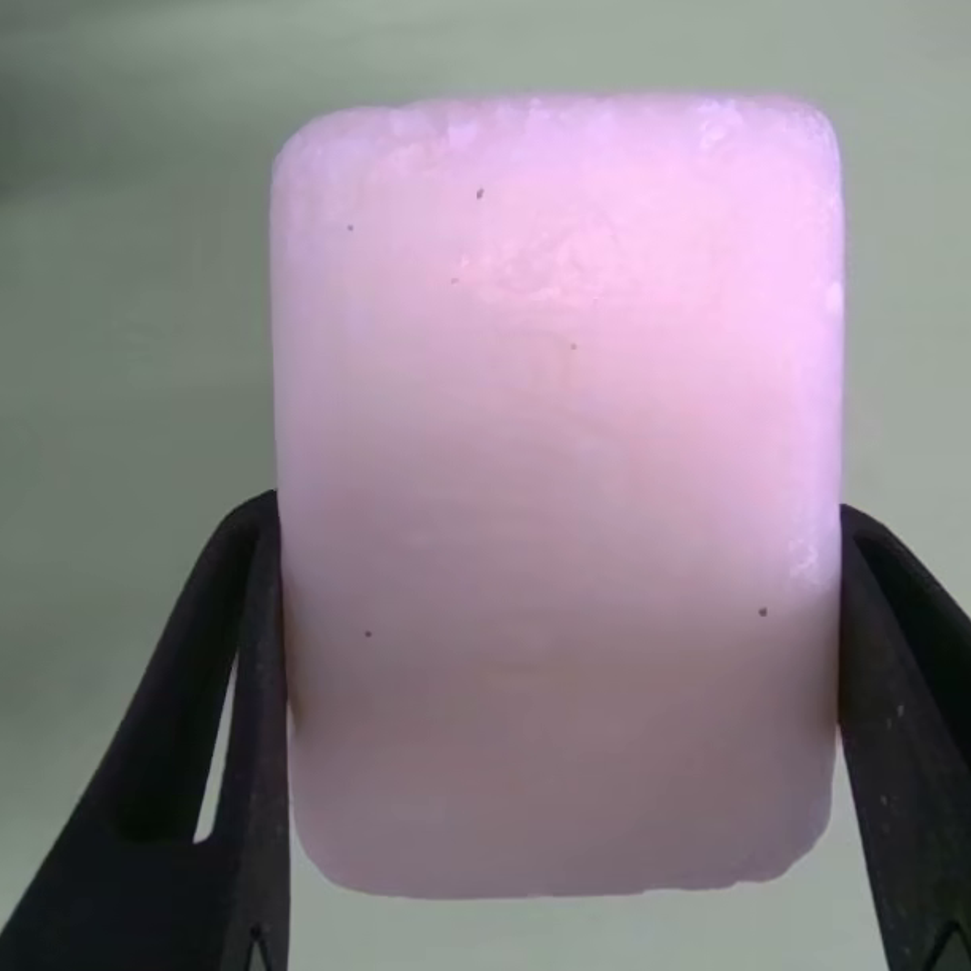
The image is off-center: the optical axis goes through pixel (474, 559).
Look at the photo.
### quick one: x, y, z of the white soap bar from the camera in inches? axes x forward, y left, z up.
(4.3, -0.4, 1.3)

